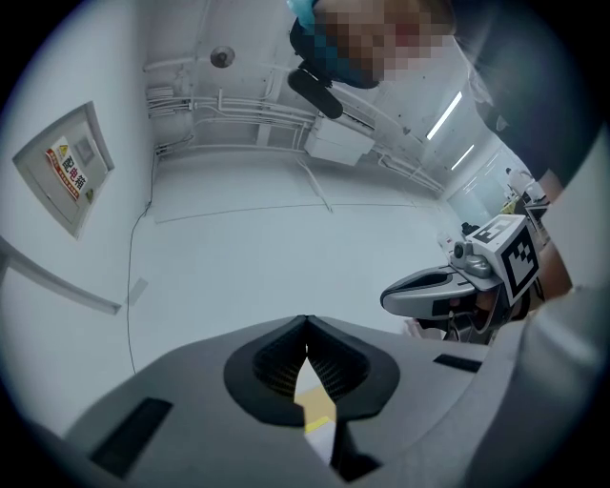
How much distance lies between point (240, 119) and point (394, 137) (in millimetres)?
3193

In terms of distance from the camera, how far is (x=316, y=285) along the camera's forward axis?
103.1 centimetres

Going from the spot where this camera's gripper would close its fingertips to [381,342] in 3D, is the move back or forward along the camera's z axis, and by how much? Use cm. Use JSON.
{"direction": "back", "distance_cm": 5.4}

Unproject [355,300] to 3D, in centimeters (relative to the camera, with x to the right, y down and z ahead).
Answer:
(39.6, 44.2, 106.3)

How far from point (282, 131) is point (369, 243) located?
175.0cm

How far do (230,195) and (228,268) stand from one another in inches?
27.41

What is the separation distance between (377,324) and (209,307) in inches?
48.34

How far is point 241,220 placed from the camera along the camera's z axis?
1101 mm

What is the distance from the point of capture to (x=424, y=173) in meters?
2.738

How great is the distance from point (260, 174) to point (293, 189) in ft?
1.313

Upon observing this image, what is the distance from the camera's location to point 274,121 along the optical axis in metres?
1.373

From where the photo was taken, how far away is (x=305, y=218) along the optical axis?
133.6 cm

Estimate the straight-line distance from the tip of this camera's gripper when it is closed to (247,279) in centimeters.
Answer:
88.5

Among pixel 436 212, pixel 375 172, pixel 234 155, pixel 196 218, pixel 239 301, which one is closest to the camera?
pixel 239 301

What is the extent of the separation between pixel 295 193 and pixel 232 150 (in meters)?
0.944

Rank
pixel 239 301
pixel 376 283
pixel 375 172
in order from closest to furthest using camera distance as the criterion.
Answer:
pixel 239 301 < pixel 376 283 < pixel 375 172

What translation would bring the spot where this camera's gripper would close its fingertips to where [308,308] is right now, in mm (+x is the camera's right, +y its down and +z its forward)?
(15, 374, 813)

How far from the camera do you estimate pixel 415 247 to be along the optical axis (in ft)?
5.902

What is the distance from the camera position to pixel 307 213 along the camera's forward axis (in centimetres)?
138.8

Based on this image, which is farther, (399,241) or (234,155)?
(399,241)

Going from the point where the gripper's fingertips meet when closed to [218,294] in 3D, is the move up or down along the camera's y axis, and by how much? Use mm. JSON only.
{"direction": "down", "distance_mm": 254}

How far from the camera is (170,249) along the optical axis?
0.789 metres

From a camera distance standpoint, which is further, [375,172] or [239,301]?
[375,172]

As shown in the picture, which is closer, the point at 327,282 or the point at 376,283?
the point at 327,282

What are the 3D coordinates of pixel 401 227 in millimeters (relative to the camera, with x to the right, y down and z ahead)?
(1458, -267, 1926)

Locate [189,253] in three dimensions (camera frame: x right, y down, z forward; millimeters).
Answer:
(-792, 55, 832)

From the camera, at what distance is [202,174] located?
1206 mm
